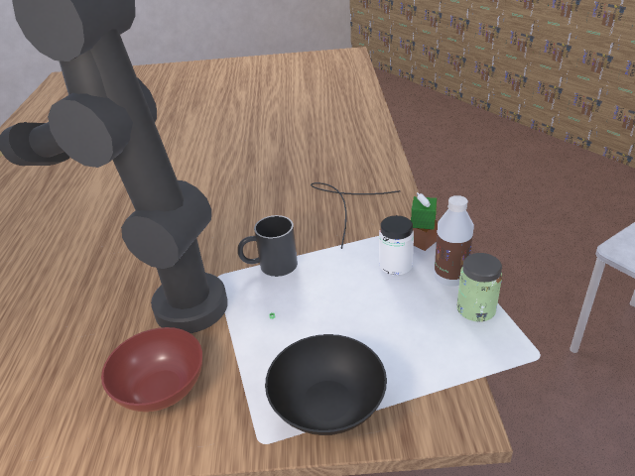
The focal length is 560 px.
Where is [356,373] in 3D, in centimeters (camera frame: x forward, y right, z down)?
(81.4, 5.7, 19.8)

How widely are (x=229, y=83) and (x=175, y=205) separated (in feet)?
3.626

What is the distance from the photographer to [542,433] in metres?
1.765

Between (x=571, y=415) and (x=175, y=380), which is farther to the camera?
(x=571, y=415)

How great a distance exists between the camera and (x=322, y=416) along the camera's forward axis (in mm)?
770

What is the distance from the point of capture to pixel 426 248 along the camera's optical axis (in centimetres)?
105.3

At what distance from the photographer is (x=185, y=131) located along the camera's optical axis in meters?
1.552

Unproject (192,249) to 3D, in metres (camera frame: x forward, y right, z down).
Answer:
(0.871, -0.195, 0.018)

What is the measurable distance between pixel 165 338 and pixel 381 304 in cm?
35.8

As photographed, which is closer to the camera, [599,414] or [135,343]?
[135,343]

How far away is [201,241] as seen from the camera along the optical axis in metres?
1.128

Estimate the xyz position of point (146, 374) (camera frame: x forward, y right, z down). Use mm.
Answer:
(852, -262, 209)

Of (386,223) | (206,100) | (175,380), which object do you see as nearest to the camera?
(175,380)

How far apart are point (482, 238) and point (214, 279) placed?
73.80 inches

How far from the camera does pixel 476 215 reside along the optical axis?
2.739 m

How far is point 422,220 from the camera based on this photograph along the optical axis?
102.6 centimetres

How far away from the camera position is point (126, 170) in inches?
30.32

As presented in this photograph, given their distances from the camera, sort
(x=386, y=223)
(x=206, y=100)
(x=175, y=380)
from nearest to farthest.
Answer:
1. (x=175, y=380)
2. (x=386, y=223)
3. (x=206, y=100)

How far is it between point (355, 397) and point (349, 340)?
8.1cm

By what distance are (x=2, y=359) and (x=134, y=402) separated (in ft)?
0.881

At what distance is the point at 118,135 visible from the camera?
28.15 inches

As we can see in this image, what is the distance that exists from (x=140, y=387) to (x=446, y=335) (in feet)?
1.568

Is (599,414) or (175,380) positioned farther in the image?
(599,414)
